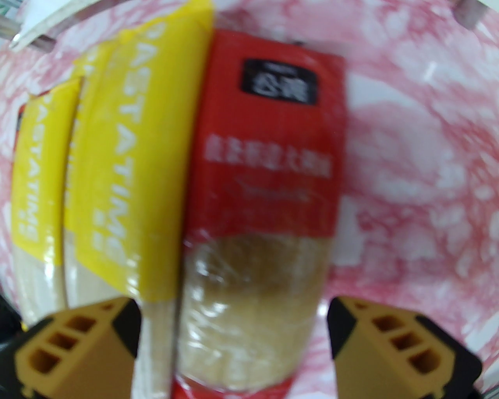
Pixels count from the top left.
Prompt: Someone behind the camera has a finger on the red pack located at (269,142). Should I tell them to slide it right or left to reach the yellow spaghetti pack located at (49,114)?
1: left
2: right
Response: 1: left

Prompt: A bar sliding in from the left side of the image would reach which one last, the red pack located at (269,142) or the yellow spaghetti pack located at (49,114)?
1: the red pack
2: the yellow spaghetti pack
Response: 1: the red pack

